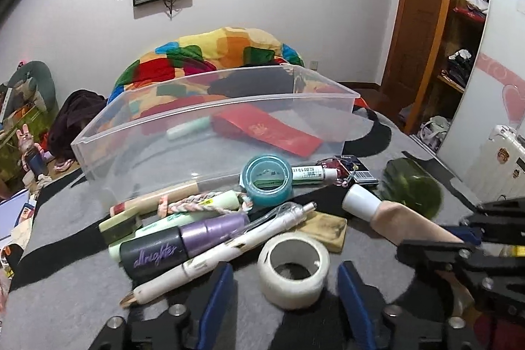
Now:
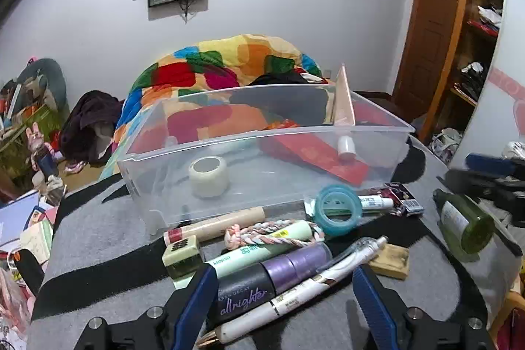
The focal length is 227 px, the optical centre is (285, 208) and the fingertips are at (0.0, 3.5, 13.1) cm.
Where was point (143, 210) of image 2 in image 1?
[100, 191]
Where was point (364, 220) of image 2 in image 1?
[303, 191]
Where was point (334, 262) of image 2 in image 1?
[250, 228]
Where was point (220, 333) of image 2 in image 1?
[136, 292]
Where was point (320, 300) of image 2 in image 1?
[238, 267]
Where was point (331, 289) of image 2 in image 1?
[246, 255]
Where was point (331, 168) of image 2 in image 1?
[279, 143]
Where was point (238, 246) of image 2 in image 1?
[166, 214]
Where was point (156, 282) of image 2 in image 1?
[101, 251]
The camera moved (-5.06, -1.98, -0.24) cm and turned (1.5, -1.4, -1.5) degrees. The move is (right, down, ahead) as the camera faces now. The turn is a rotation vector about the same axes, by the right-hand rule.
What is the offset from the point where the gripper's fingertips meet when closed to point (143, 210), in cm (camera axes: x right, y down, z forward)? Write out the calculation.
Same point in image 1: (100, 191)
Lens distortion: too large to triangulate
Estimated depth: about 15.7 cm
Right of the camera: about -11.5 cm
Down from the camera: about 0.2 cm
Offset = (right, down, depth) - fingertips = (-11.5, 0.2, 15.7) - (0.0, 3.5, 13.1) = (-11.5, -3.3, 2.6) cm
If I closed now, would that point be between the fingertips? no
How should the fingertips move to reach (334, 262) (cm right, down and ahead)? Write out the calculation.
Same point in image 1: (250, 228)
Lens distortion: small
With the camera's turn undone = (250, 228) rotated by (-1.5, 1.4, 1.5) degrees = (255, 233)
Shift in x = 255 - 334 = -79 px
Pixels from centre = 255 - 285 = -30 px
Depth = (focal length * move right - pixels from centre * move ahead) / shift = (227 * (-5.06) - (-30) * (-0.24)) / (-79) = (-1148.62 - 7.2) / (-79) = -1155.82 / (-79) = 14.6 cm
Right of the camera: about 3.3 cm
Down from the camera: about 3.6 cm
Offset = (right, down, depth) - fingertips = (3.3, 3.6, 14.6) - (0.0, 3.5, 13.1) = (3.3, 0.1, 1.5) cm
If I closed now, would that point be between the fingertips? no
